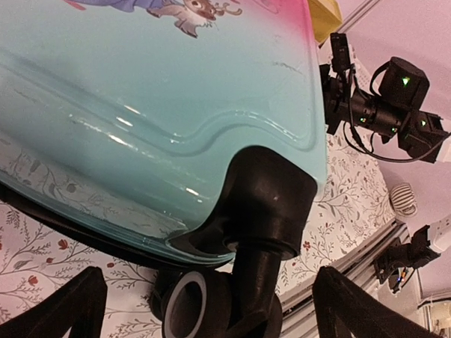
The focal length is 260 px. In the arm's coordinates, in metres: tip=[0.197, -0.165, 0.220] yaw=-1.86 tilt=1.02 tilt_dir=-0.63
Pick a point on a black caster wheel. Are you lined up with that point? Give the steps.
Black caster wheel: at (207, 292)
Where the gripper would land, going straight down: (120, 276)
Offset right in the picture ≈ 0.011 m
Offset up in the picture ≈ -0.005 m
Picture right, in the arm's axes = (cos(yaw), sin(yaw)) = (cos(-1.86), sin(-1.86)) = (-0.285, -0.958)
Picture up, in the arm's axes = (-sin(yaw), cos(yaw)) = (0.958, -0.285)
Move = offset right × picture right + offset up × picture up = 0.011 × (-0.285, -0.958) + (-0.005) × (0.958, -0.285) = (-0.008, -0.009) m
New position = tip + move = (0.197, -0.165) + (-0.008, -0.009) = (0.189, -0.174) m
Distance to move = √((-0.008)² + (-0.009)²) = 0.012 m
Lined up (within 0.02 m)? 0.012 < 0.02, so yes
